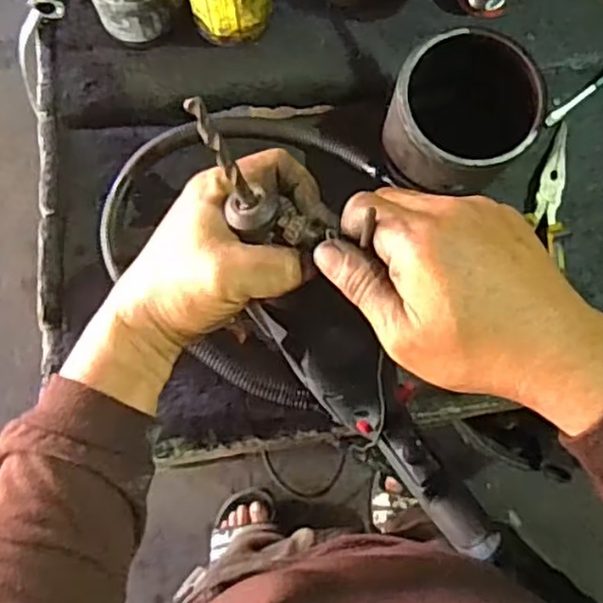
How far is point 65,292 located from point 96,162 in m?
0.119

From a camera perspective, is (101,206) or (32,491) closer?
(32,491)

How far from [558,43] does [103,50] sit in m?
0.423

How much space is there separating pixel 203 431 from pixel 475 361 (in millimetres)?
322

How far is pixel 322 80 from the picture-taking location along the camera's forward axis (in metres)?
0.604

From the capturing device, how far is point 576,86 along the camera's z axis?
1.948 ft

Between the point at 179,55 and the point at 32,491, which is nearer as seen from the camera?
the point at 32,491

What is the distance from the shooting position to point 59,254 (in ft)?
1.910

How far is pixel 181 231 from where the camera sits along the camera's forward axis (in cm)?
37.2

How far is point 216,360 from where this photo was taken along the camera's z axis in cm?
56.2

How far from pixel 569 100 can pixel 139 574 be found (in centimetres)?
110.5

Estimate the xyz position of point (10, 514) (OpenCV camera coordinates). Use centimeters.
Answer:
(-13.2, 9.4, 34.5)

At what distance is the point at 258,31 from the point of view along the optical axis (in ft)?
1.972

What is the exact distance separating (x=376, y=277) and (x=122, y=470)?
16.1 cm

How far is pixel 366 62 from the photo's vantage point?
1.982ft

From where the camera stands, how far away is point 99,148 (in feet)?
1.988

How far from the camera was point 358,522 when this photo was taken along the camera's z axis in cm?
129.4

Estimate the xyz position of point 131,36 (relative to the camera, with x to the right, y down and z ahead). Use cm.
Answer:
(-14.9, -23.5, 58.0)

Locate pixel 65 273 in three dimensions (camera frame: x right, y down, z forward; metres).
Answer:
(-0.193, -0.028, 0.579)

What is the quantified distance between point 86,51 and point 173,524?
925 millimetres
